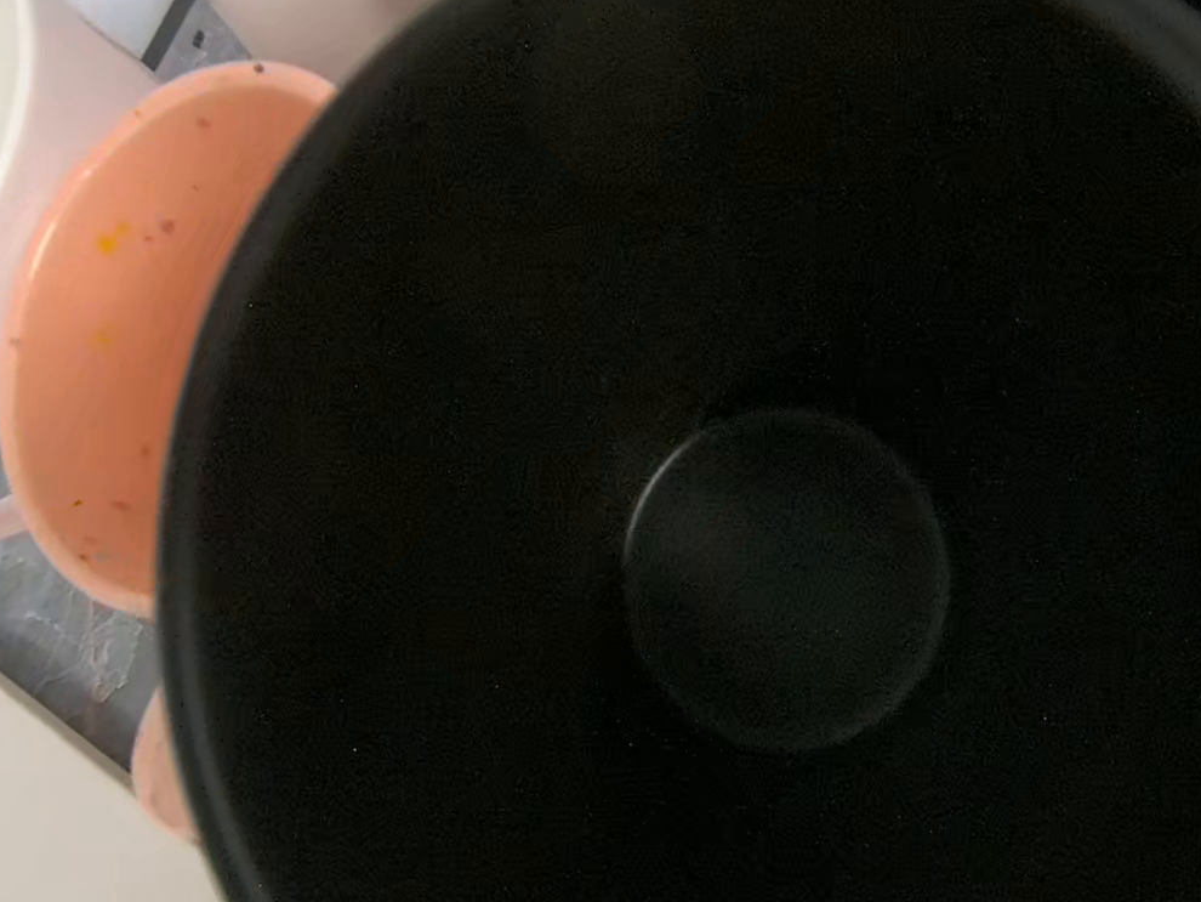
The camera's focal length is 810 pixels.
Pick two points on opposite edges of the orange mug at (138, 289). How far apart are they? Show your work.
Real span ~ 8.4 cm
Edges: (46, 555), (216, 66)
Apparent span = sqrt((216 - 46)**2 + (555 - 66)**2) = 518 px
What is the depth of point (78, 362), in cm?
15.6
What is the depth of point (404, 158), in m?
0.07
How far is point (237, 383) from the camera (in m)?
0.07
